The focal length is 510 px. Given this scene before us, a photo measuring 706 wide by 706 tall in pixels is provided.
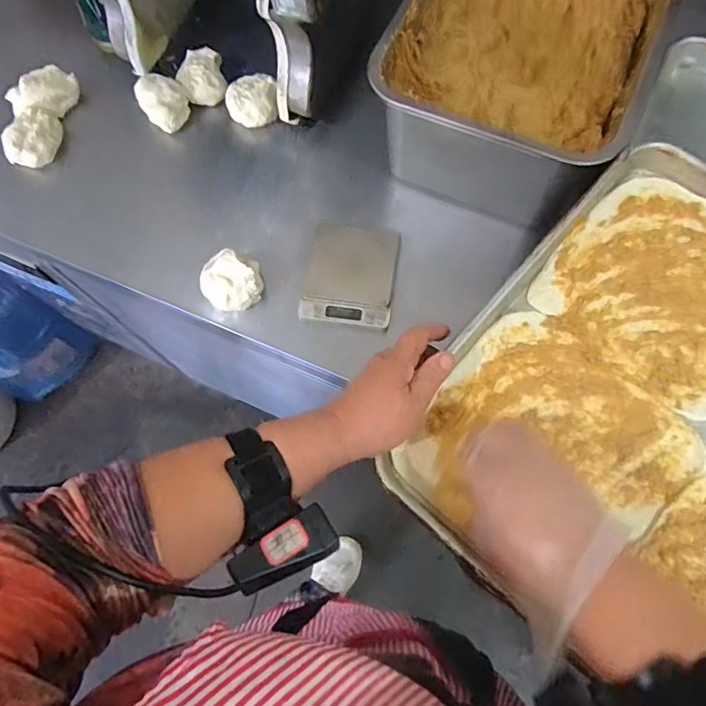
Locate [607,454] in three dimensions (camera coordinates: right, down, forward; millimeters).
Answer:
(202, 80, 407)

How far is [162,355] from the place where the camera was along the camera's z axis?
1118mm

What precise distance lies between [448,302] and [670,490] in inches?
12.01

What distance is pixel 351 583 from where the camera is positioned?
3.922 ft

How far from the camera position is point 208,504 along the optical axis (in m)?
0.321

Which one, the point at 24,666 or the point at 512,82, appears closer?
the point at 24,666

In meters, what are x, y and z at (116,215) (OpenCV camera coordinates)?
(-0.383, -0.222, 0.831)

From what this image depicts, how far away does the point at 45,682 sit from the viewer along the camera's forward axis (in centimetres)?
23.3

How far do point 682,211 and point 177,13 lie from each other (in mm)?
688

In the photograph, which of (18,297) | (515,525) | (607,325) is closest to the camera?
(515,525)

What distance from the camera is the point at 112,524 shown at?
0.291 metres

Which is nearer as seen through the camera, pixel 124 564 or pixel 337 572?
pixel 124 564

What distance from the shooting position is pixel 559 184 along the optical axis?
549 millimetres

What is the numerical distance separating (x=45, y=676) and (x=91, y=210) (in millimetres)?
734

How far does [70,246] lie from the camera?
85.1 cm

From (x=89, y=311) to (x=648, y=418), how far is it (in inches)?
37.95

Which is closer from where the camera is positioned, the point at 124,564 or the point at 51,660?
the point at 51,660

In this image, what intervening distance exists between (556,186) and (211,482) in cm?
46.4

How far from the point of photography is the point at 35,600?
25.5cm

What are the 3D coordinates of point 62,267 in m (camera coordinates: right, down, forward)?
(-0.458, -0.134, 0.809)

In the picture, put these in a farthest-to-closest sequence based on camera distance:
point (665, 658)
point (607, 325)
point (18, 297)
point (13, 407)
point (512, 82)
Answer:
point (13, 407)
point (18, 297)
point (512, 82)
point (607, 325)
point (665, 658)

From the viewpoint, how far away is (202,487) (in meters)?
0.323

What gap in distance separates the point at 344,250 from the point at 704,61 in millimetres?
440
